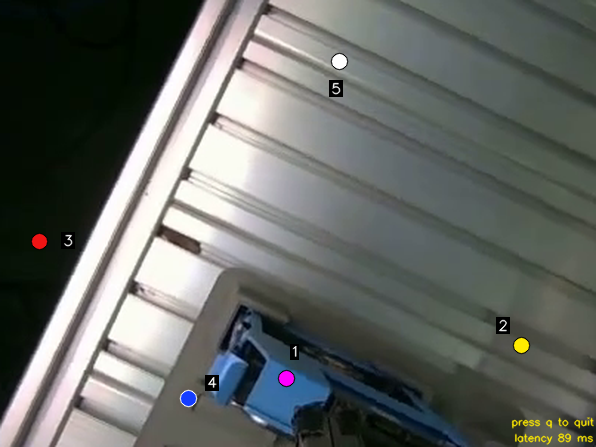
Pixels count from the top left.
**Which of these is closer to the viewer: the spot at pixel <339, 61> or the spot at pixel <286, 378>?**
The spot at pixel <286, 378>

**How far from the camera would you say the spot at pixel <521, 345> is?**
38.4 cm

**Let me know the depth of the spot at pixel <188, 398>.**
35.6 cm

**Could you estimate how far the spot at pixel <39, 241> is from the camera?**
116.7 cm

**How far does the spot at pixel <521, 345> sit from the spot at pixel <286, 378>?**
22.5 cm

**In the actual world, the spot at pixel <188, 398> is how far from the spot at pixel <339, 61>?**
23.3 cm

